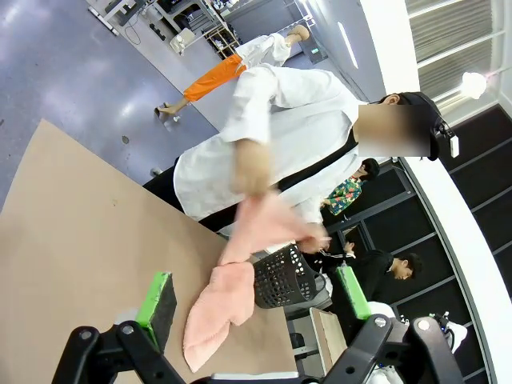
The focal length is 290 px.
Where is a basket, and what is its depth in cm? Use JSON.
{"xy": [285, 282], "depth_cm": 99.7}
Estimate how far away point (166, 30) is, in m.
3.948
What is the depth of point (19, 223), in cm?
38.6
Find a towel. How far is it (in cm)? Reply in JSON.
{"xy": [228, 302], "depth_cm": 75.6}
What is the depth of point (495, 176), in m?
3.225
